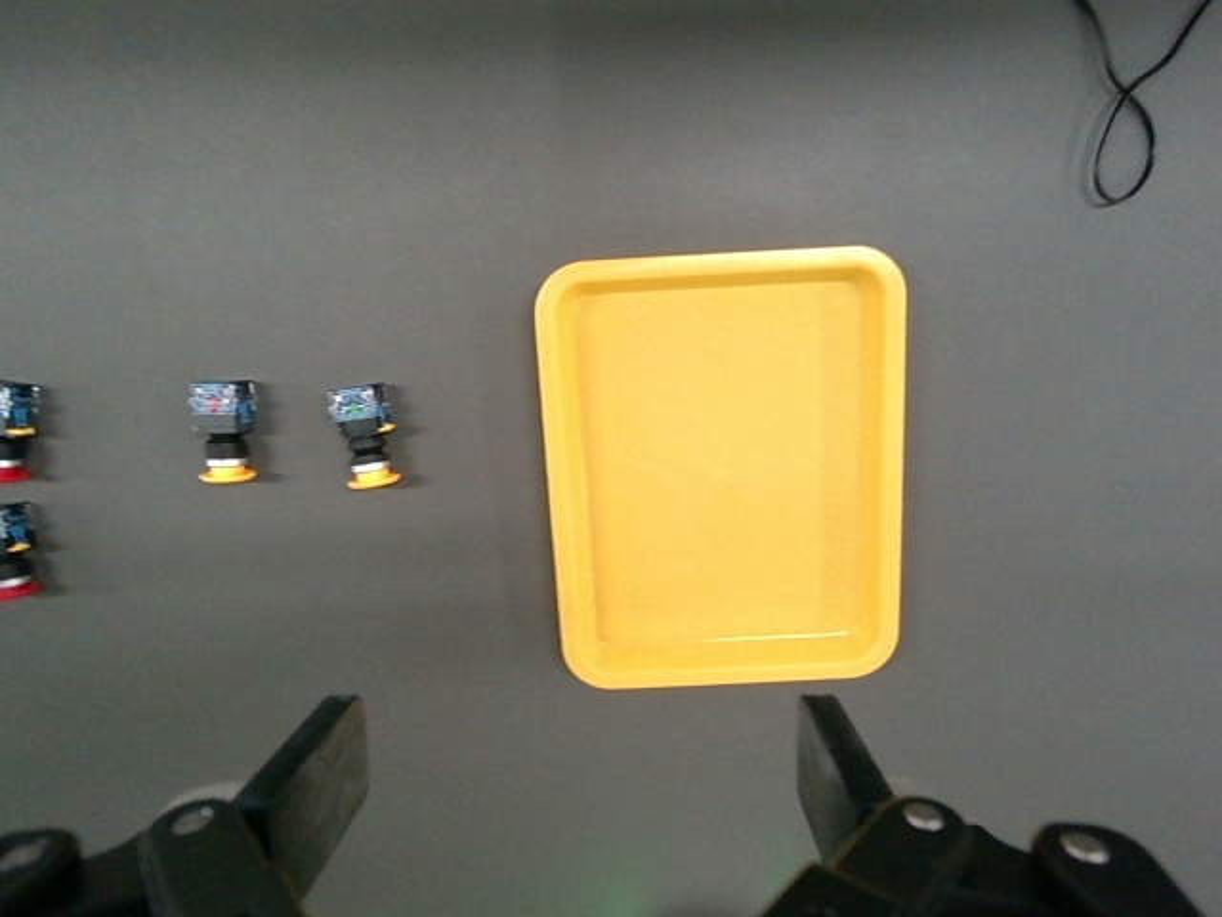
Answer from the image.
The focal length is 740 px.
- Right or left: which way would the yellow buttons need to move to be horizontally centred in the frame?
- Right
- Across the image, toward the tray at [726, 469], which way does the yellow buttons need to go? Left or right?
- Right
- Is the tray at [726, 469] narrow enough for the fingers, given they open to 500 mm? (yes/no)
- Yes
